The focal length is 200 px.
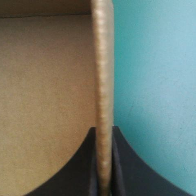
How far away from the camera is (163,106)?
32.0cm

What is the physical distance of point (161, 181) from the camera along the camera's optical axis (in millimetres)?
68

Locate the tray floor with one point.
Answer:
(32,102)

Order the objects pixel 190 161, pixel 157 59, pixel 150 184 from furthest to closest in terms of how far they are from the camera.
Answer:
pixel 157 59 → pixel 190 161 → pixel 150 184

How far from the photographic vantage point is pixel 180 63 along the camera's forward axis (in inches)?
13.09

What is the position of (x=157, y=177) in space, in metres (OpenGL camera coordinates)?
(0.020, -0.027, -0.071)

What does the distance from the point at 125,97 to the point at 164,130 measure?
8.1 centimetres

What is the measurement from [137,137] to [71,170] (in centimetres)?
25.4

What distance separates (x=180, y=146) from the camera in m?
0.296

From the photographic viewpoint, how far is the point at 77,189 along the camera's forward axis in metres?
0.063

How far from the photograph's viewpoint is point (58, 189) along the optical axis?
0.064m

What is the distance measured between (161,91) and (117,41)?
12.9 centimetres

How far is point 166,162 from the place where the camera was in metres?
0.295

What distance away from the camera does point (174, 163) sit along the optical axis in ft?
0.956

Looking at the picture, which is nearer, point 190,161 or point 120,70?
point 190,161

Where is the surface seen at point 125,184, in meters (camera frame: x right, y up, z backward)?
(0.009, -0.028, -0.067)

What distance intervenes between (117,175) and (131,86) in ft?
0.914

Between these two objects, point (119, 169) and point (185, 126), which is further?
point (185, 126)
